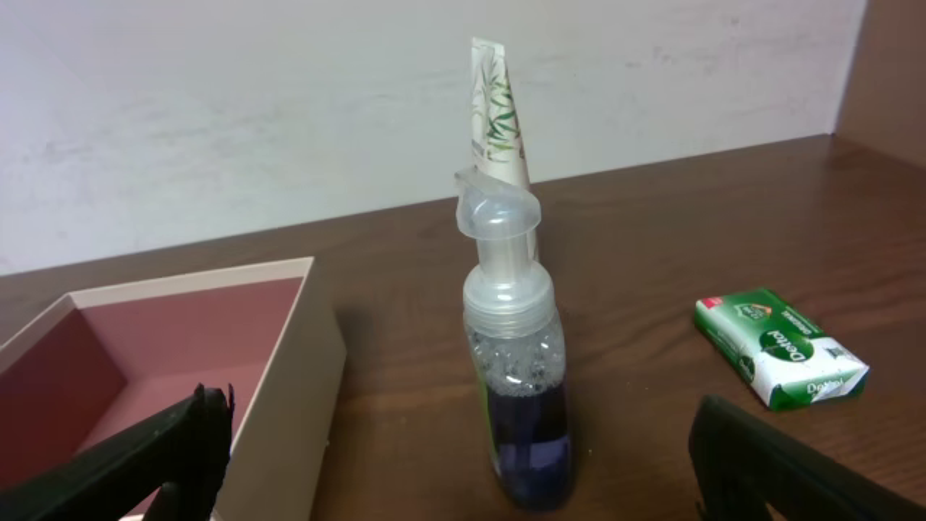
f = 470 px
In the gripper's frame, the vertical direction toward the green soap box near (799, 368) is down.
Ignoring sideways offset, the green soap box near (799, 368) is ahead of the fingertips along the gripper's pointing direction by 0.151 m.
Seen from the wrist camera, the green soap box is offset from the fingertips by 0.198 m right.
